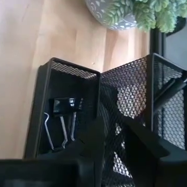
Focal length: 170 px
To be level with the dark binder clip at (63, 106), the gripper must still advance 6 cm.
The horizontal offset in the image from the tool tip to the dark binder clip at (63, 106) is 5 cm to the left.
